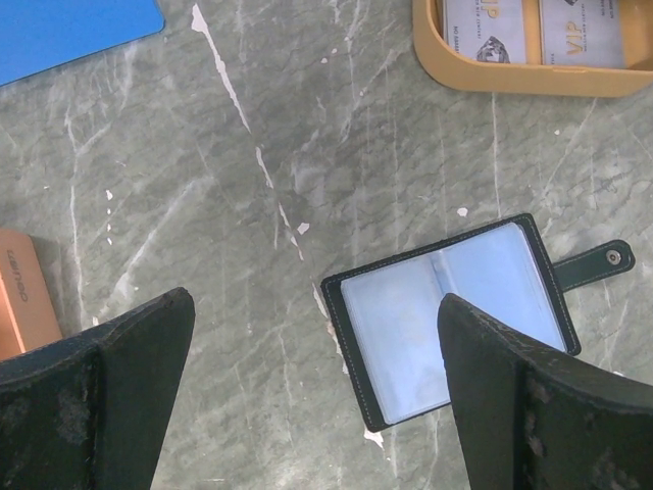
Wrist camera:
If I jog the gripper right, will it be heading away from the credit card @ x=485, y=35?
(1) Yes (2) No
(2)
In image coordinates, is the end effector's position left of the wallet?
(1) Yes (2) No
(1)
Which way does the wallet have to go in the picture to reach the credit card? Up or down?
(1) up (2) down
(1)
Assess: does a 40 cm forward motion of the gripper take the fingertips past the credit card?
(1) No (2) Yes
(2)
